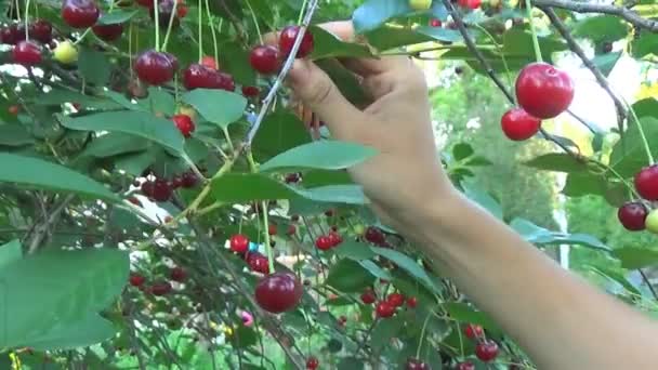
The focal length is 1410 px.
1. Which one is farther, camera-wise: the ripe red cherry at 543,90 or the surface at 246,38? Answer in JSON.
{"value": "surface at 246,38"}
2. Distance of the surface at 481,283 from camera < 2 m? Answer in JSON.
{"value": true}
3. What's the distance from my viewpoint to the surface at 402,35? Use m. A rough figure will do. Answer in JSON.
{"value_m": 0.66}
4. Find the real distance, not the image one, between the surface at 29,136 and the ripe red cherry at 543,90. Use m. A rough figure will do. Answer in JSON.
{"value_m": 0.32}
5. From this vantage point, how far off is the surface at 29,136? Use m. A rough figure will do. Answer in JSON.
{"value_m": 0.74}
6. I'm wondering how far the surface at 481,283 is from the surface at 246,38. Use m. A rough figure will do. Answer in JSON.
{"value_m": 0.18}
